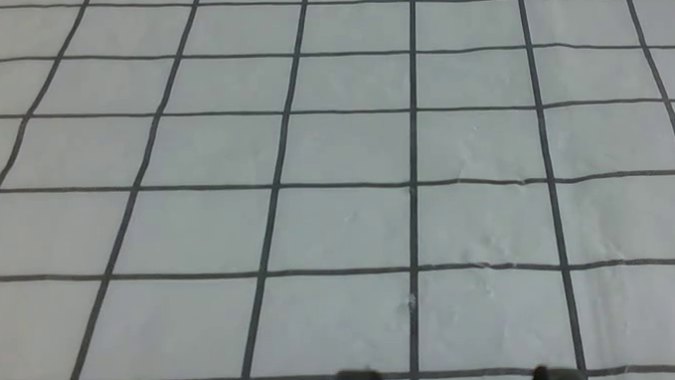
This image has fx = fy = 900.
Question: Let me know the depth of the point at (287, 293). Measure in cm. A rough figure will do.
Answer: 28 cm

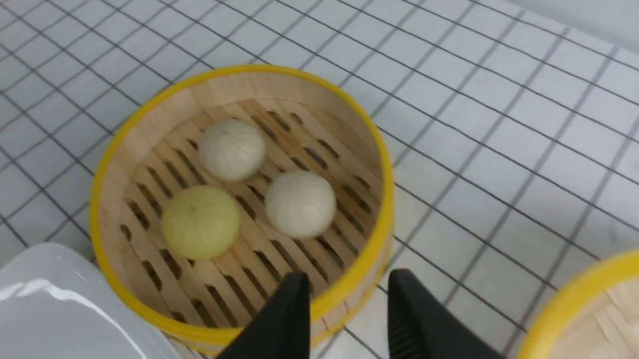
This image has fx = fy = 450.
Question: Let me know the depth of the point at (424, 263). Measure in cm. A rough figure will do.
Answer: 36 cm

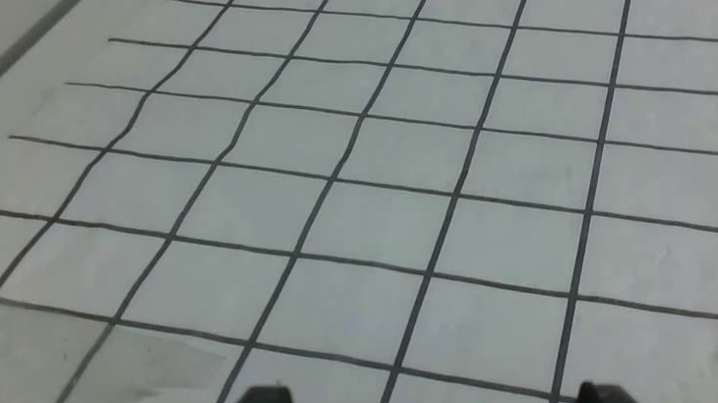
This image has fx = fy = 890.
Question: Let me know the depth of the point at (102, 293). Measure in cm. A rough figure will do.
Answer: 30 cm

